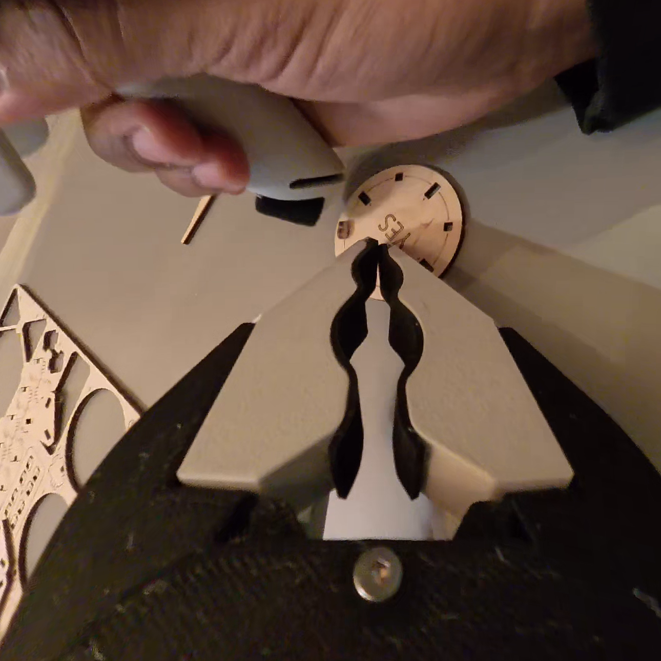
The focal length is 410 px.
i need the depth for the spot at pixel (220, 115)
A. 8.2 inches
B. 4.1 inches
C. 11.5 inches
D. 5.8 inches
B
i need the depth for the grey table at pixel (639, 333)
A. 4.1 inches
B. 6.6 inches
A
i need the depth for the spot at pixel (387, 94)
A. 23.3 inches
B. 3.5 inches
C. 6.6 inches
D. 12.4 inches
B
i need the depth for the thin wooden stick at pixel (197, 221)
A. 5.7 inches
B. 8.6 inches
B
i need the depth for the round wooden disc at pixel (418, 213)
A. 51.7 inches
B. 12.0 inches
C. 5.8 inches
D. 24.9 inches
C
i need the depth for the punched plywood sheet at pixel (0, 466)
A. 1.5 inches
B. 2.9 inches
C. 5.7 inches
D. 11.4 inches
D
